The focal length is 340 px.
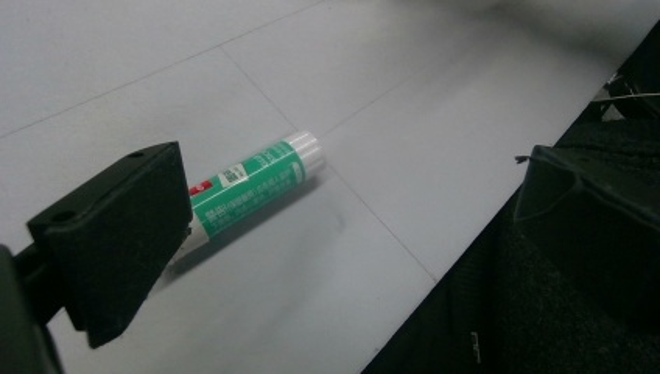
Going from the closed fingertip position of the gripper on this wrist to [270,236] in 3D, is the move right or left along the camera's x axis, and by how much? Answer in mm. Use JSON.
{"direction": "left", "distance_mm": 36}

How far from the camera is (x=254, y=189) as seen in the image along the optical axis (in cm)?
16.0

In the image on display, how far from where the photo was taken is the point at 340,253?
0.179 meters

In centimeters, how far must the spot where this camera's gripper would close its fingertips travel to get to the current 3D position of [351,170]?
9.5

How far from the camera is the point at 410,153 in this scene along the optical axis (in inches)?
8.57

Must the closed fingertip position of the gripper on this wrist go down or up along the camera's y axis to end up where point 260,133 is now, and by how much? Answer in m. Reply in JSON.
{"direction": "up", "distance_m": 0.027}

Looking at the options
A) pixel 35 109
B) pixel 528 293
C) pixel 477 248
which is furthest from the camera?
pixel 477 248

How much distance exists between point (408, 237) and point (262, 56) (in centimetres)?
14.9

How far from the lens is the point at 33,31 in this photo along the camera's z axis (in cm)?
19.3

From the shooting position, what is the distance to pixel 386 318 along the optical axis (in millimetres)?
170

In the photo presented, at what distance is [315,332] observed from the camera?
6.31 inches

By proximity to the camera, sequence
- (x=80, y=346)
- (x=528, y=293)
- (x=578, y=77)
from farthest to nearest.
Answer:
(x=578, y=77) → (x=528, y=293) → (x=80, y=346)

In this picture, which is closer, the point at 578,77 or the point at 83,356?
the point at 83,356

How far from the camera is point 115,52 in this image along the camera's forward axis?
0.200 meters

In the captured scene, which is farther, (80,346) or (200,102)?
(200,102)

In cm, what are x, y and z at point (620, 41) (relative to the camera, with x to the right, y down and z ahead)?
(29.1, -14.7, 33.7)

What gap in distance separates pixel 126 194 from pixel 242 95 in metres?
0.156

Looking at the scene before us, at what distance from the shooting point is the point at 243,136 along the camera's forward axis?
0.643 feet

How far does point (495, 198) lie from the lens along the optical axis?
0.219 metres

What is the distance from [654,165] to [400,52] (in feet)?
0.626

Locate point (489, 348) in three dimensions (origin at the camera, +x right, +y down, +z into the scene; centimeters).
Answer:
(11.0, 11.2, 23.3)

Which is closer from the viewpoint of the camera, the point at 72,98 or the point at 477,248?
the point at 72,98

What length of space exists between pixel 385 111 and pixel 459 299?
0.147 m

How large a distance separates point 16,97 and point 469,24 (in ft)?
1.054

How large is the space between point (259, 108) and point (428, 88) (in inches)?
4.91

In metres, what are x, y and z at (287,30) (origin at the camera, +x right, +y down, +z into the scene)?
(-0.031, -0.111, 0.239)

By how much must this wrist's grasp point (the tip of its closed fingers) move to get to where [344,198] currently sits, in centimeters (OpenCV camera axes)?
(0.4, 1.1, 8.6)
